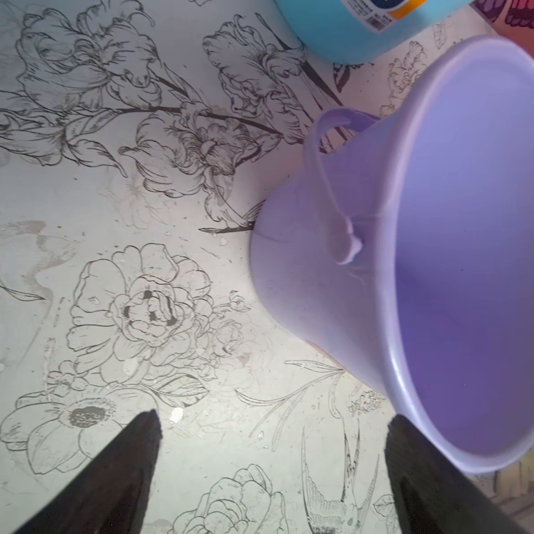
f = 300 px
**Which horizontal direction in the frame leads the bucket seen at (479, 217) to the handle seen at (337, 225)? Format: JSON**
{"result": "left"}

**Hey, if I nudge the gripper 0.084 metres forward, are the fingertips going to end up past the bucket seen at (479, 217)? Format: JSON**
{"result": false}

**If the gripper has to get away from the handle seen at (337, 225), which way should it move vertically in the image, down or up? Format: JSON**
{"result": "down"}

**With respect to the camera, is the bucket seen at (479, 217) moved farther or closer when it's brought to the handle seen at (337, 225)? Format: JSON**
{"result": "closer"}

